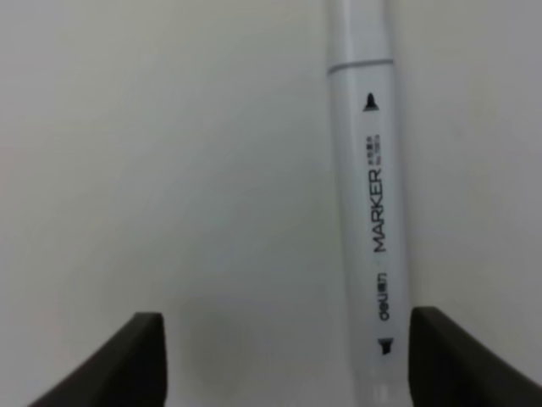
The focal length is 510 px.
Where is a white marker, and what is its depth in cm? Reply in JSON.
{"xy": [367, 195], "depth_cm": 13.4}
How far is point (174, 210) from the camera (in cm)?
14.4
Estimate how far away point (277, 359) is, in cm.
15.3
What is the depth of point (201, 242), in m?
0.15
